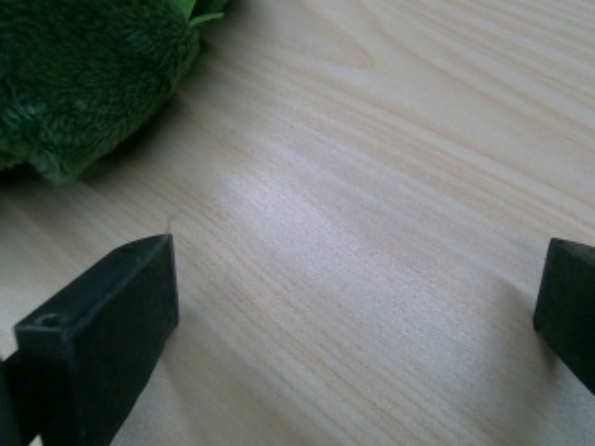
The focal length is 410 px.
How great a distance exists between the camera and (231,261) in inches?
4.23

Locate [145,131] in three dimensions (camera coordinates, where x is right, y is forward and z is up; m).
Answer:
(-0.048, 0.130, 0.029)

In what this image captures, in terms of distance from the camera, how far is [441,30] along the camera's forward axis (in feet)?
0.485

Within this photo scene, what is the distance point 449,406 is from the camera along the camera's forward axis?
3.50 inches

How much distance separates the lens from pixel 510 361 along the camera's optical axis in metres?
0.093

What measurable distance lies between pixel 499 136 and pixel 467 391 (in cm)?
7.8

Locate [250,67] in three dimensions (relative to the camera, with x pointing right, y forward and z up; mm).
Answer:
(-16, 141, 54)

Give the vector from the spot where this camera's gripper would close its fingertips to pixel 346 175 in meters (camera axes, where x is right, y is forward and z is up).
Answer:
(0.001, 0.007, 0.020)

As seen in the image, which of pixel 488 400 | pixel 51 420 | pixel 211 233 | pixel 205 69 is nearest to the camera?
pixel 51 420

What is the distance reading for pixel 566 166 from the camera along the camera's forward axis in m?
0.118

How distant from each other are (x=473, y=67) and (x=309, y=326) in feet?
0.349

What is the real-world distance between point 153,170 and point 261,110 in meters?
0.039

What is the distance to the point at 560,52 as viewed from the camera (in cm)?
14.0

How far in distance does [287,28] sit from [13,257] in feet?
0.381

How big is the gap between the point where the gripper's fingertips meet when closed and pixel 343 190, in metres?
0.017

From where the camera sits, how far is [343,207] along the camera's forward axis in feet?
0.373

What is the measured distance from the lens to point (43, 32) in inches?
3.71

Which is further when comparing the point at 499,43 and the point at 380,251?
the point at 499,43

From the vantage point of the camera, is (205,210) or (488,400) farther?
(205,210)

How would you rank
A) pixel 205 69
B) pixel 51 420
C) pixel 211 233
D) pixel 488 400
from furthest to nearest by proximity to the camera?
pixel 205 69 > pixel 211 233 > pixel 488 400 > pixel 51 420

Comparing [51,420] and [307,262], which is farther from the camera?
[307,262]

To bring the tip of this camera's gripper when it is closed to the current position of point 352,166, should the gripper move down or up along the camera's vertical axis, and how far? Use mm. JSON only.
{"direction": "up", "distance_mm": 23}

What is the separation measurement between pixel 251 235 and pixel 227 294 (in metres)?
0.017

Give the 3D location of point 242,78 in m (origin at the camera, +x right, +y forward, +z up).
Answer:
(-0.019, 0.139, 0.049)

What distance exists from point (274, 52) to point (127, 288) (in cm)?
10.7

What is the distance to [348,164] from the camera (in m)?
0.121

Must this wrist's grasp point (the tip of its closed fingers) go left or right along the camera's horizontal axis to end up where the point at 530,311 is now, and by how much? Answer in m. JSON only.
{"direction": "right", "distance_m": 0.044}
